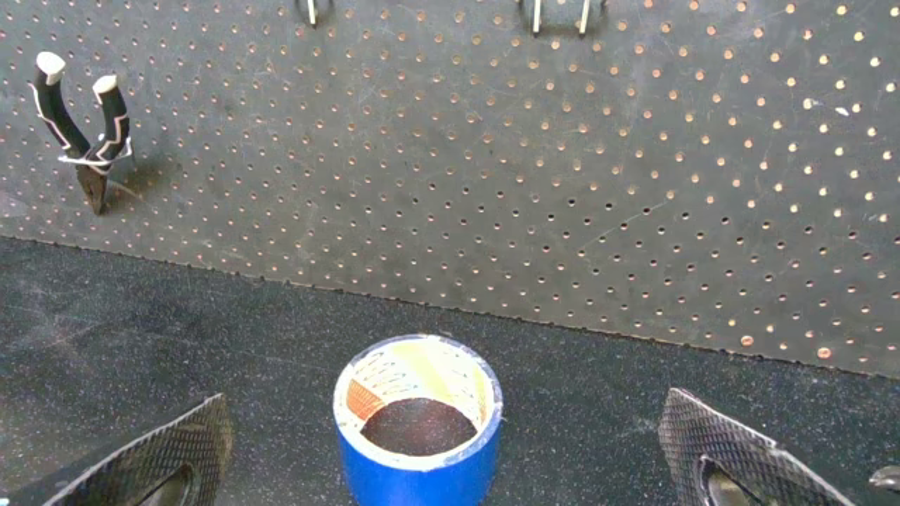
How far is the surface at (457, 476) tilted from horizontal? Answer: about 87°
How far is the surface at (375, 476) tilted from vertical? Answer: about 2°
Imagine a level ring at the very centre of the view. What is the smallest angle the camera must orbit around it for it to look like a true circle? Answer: about 60°
